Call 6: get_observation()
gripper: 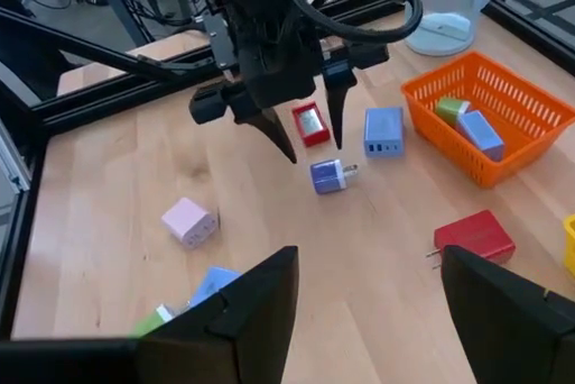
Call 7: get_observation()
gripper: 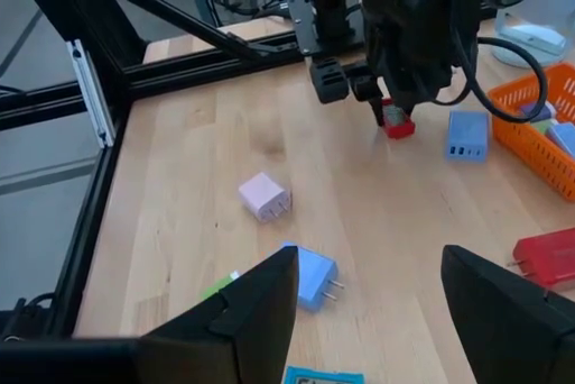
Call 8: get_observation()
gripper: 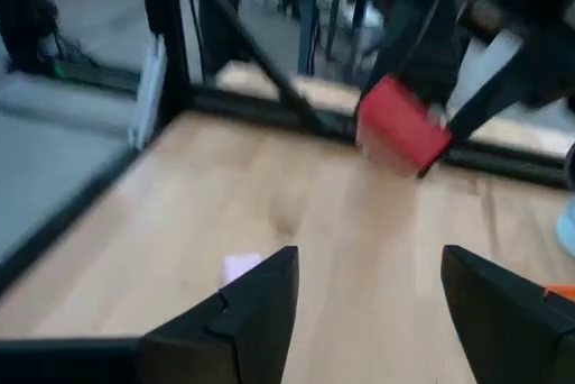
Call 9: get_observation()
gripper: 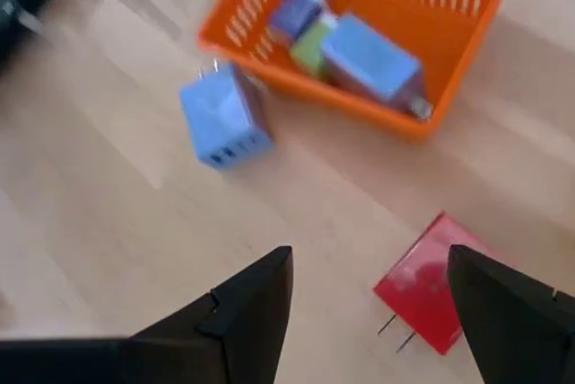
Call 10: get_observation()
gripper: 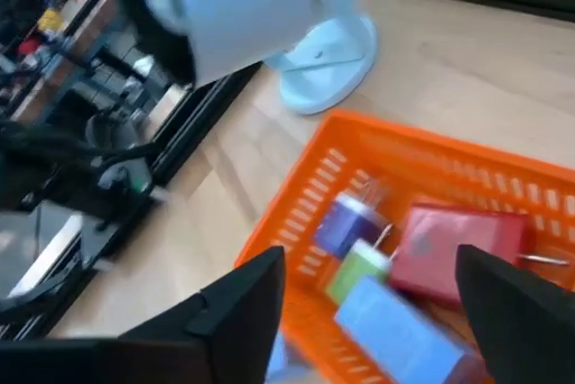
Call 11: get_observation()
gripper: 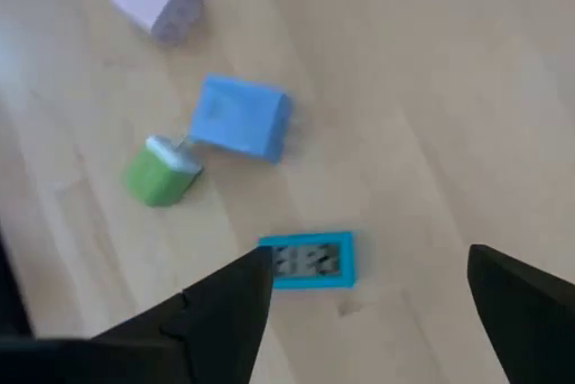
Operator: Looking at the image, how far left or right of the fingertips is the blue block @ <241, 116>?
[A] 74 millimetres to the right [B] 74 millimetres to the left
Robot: B
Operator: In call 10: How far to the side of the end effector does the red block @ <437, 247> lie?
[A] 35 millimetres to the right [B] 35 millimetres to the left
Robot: A
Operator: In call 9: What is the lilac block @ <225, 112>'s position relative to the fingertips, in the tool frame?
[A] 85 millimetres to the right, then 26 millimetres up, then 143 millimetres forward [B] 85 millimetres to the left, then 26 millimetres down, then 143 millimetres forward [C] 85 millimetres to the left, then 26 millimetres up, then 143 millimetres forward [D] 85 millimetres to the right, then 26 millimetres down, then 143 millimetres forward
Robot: C
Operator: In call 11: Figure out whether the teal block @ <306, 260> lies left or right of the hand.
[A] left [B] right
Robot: A
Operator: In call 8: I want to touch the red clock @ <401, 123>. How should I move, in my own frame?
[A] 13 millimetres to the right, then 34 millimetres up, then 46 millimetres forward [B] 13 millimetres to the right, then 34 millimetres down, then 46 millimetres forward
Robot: A
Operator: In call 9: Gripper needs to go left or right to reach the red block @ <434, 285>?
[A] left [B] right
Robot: B
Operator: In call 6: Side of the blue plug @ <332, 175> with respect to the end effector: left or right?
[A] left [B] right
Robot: A
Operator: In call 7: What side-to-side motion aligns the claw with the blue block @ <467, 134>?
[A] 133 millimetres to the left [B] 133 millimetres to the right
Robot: B
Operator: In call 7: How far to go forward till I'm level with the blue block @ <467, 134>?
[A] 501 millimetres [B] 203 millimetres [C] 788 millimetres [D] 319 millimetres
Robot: D
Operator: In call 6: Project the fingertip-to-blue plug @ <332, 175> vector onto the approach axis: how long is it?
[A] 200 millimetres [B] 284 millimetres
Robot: B
